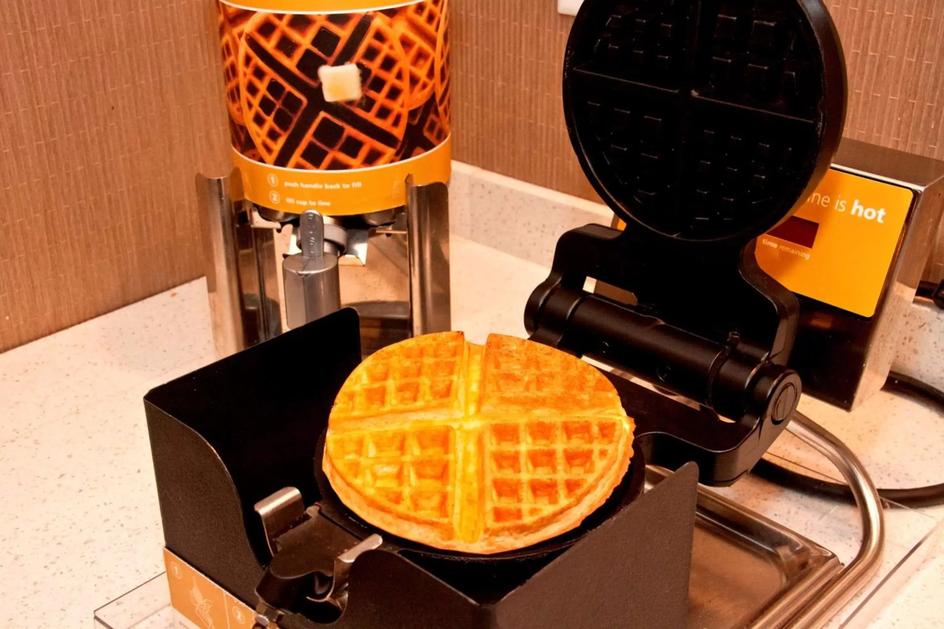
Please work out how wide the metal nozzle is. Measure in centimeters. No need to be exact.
approx. 4 centimeters
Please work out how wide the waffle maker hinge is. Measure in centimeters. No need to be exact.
approx. 19 centimeters
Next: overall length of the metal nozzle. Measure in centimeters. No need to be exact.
approx. 8 centimeters
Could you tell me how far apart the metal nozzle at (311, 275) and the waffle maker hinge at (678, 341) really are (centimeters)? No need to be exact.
approx. 28 centimeters
